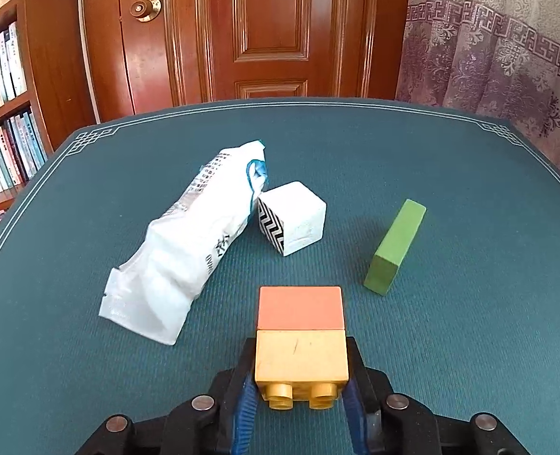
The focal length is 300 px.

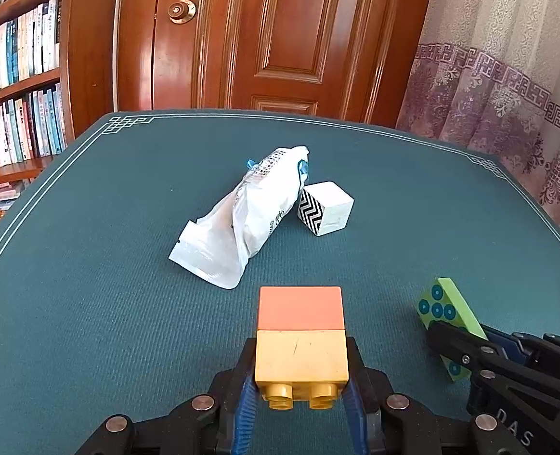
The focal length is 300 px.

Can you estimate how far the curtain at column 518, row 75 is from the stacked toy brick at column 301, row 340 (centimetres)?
Approximately 63.4 cm.
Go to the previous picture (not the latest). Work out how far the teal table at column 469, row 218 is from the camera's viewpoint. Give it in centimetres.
Approximately 21.2 cm.
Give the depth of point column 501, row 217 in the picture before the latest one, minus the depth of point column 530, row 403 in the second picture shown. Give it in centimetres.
15.0 cm.
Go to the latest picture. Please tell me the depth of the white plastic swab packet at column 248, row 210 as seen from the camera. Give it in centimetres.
Approximately 18.1 cm.
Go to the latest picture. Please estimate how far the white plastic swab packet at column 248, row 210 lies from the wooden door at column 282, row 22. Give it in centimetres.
Approximately 72.7 cm.
